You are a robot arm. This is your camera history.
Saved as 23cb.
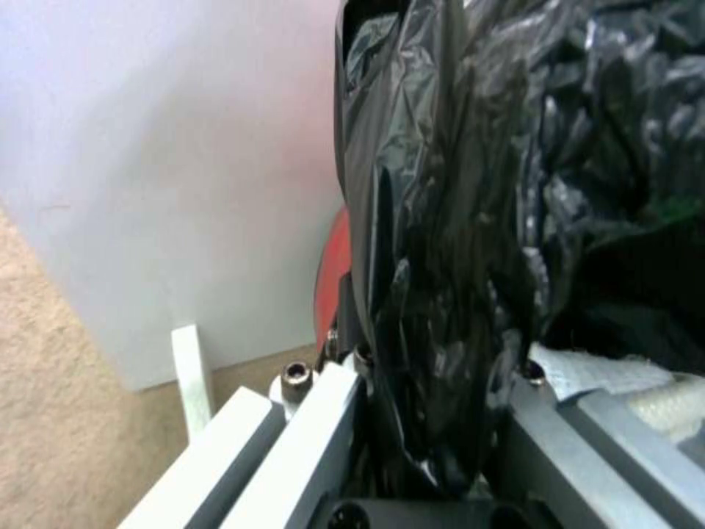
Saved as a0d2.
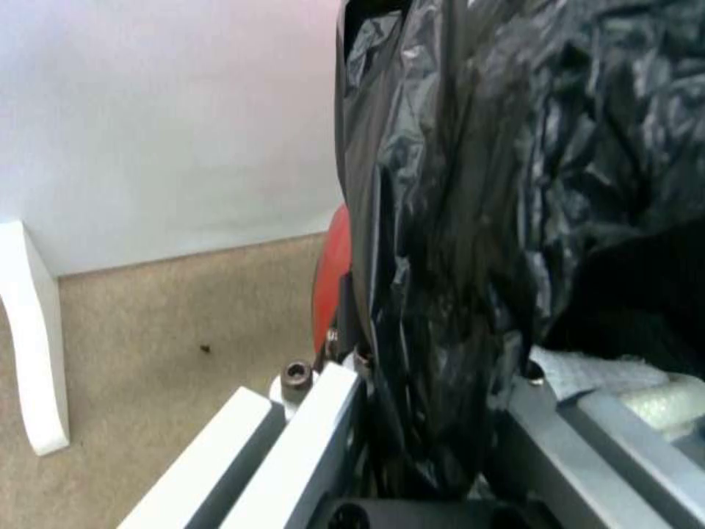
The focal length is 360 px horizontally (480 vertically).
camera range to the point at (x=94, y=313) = 41.6 centimeters.
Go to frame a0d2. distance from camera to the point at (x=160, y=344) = 43.2 centimeters.
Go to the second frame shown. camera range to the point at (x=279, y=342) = 48.6 centimeters.
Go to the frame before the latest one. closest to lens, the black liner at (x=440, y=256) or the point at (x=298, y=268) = The black liner at (x=440, y=256).
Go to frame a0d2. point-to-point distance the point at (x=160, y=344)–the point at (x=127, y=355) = 3.5 centimeters.
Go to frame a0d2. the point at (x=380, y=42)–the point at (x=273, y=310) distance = 41.7 centimeters.
